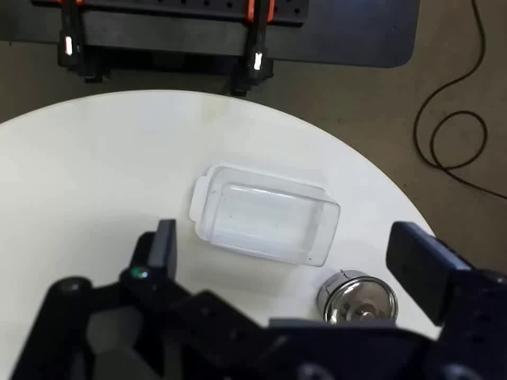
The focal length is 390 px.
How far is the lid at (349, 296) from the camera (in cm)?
49.1
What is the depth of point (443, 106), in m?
1.258
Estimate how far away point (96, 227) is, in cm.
49.1
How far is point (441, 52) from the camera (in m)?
1.226
